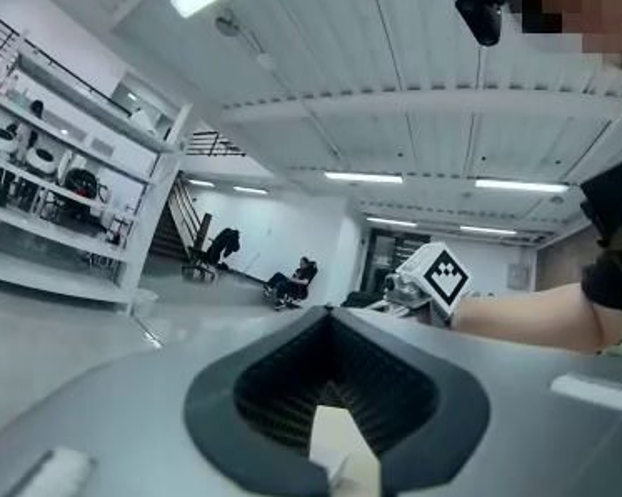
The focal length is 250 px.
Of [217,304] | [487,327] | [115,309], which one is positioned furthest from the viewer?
[217,304]

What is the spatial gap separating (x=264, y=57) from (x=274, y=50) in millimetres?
385

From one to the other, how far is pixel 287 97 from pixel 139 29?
1984 millimetres

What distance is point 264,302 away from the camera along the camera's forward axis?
5.447 m

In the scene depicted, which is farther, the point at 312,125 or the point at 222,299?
the point at 222,299

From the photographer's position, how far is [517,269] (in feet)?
17.642

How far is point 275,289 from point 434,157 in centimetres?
403.1

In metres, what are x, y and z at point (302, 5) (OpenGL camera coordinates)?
(-0.098, 1.867, -1.389)

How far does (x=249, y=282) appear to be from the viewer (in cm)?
616.0

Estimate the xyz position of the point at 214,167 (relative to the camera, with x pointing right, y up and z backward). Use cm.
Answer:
(-251.9, 198.8, -604.0)

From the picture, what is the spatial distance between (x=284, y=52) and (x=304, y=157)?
251.9 cm

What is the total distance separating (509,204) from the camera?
3.994m

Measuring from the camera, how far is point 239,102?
3.098 meters

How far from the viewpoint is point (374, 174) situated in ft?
11.368

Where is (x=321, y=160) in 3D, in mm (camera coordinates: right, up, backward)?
(178, 1620, -4481)

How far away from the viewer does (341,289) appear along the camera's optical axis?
19.735ft

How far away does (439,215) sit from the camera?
17.464 ft

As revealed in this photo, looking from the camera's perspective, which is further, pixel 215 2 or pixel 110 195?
pixel 110 195

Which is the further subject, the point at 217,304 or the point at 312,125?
the point at 217,304

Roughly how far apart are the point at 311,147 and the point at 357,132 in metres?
1.063

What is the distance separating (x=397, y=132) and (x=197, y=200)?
622.7 cm

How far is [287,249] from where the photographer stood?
592.4cm

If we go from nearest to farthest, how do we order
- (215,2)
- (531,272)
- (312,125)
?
(215,2) < (312,125) < (531,272)
